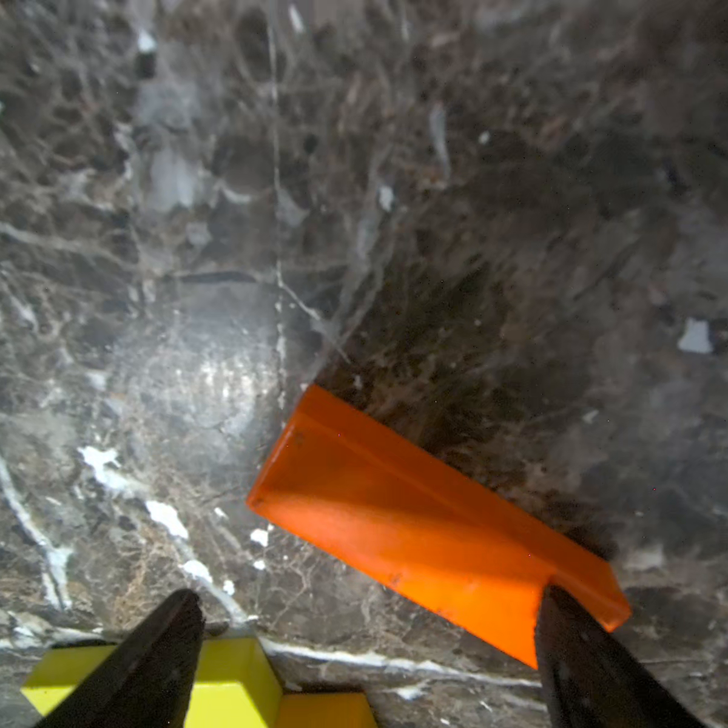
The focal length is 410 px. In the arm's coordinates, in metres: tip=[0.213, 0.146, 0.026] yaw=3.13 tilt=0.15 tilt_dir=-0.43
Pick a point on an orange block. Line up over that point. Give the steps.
Orange block: pixel (412, 524)
Going straight down, the gripper lands at: (365, 587)
Error right in the picture ~ 0.011 m
Error up in the picture ~ 0.019 m
Picture right, in the arm's axes = (cos(yaw), sin(yaw)) = (cos(3.13), sin(3.13)) = (-1.000, 0.012)
Picture up, in the arm's axes = (-sin(yaw), cos(yaw)) = (-0.012, -1.000)
Move = error right * picture right + error up * picture up = 0.011 * (-1.000, 0.012) + 0.019 * (-0.012, -1.000) = (-0.011, -0.019) m
New position = tip + move = (0.213, 0.146) + (-0.011, -0.019) = (0.202, 0.127) m
Length of the move = sqrt((-0.011)**2 + (-0.019)**2) = 0.022 m
Lined up already (within 0.02 m)? 0.022 >= 0.02, so no
